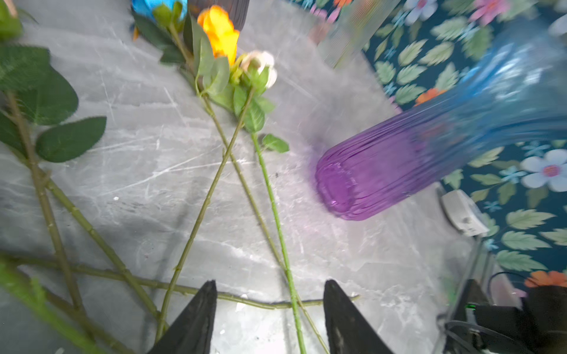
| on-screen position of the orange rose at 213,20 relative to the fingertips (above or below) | above |
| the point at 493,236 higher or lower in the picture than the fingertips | higher |
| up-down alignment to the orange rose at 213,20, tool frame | 5.5 inches up |
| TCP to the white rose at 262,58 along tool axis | 9.8 inches |
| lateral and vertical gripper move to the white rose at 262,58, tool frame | 0.3 inches left, 4.1 inches up |
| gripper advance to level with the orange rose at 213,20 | 8.9 inches |
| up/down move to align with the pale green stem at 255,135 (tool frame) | 0.8 inches up |
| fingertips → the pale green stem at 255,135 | 7.5 inches |
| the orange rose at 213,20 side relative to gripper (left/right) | left |
